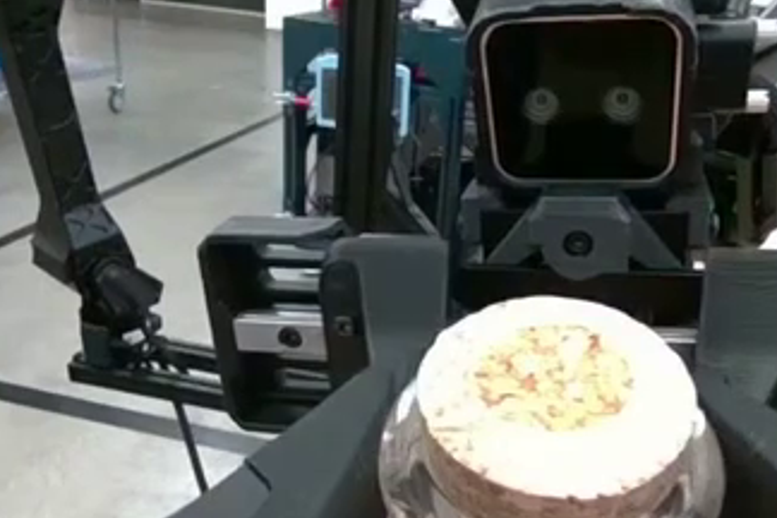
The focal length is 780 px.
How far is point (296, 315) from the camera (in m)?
0.19
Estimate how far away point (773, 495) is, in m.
0.08
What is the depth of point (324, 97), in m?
2.48
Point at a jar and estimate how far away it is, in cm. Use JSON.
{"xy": [550, 464], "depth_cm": 7.5}
